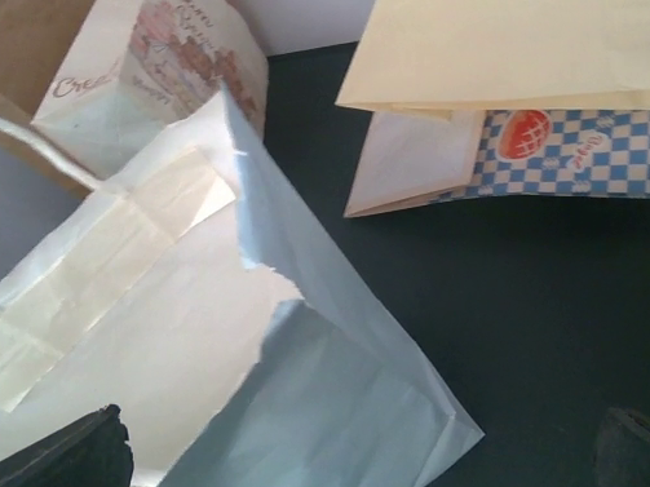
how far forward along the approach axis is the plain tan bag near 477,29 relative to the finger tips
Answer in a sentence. The plain tan bag near 477,29 lies ahead of the gripper tips, along the gripper axis, by 40.3 cm.
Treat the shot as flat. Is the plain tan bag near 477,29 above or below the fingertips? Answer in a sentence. The plain tan bag near 477,29 appears above the fingertips in the shot.
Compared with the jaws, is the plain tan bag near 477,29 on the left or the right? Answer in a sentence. To reach the plain tan bag near 477,29, the hand has to go right.
